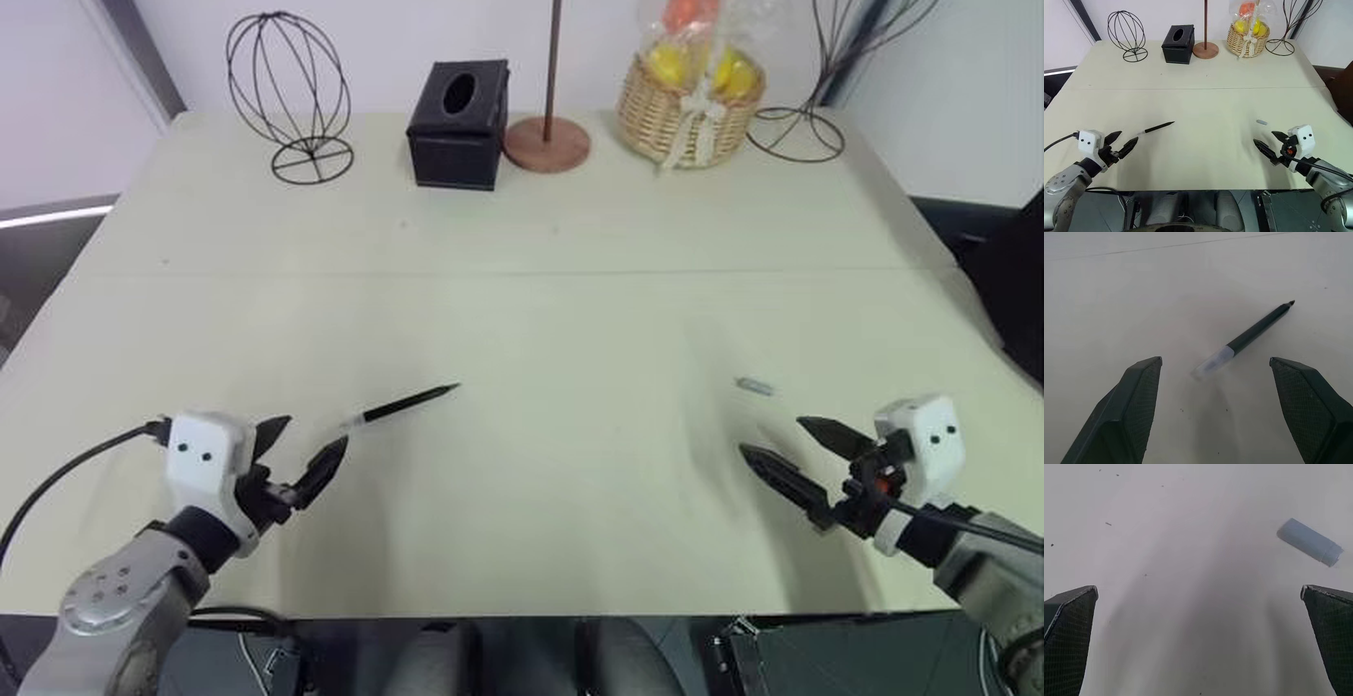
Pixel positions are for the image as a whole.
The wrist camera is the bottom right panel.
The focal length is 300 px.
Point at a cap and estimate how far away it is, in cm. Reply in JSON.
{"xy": [1309, 541], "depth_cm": 15.0}
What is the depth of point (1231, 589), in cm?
14.4
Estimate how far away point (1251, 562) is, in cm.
15.0
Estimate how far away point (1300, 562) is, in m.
0.15
